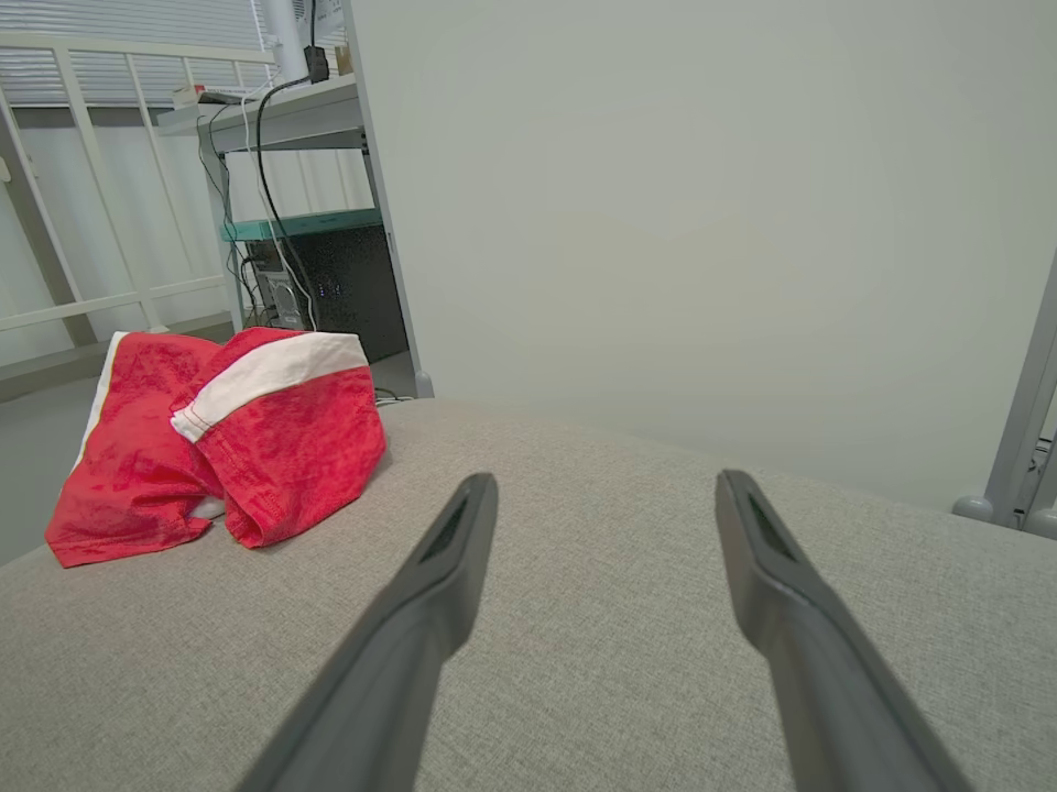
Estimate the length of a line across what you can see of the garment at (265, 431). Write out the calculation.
Physical span ~ 23.3 cm
Edge pixels: (79, 451), (380, 420)
Span in the image = sqrt((380 - 79)**2 + (451 - 420)**2) = 303 px
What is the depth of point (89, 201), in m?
2.04
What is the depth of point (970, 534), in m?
0.35
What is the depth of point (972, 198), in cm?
50.5
